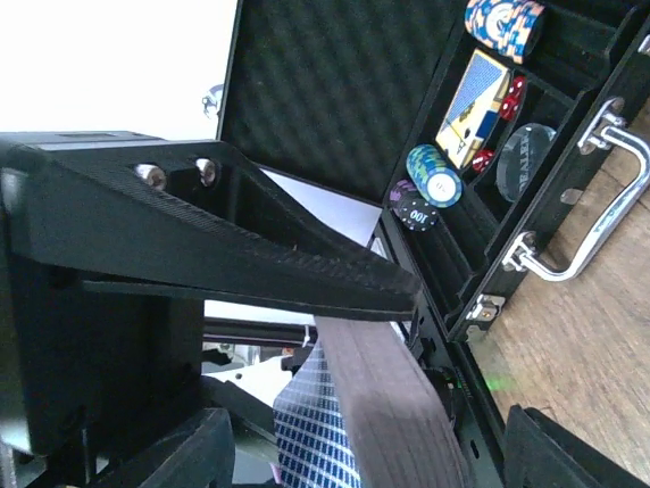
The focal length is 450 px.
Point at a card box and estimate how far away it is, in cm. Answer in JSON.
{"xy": [472, 109], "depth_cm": 39.5}
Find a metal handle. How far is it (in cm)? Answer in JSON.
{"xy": [590, 195], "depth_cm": 29.4}
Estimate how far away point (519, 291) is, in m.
0.347
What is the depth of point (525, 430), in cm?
8.2
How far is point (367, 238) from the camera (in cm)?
66.6
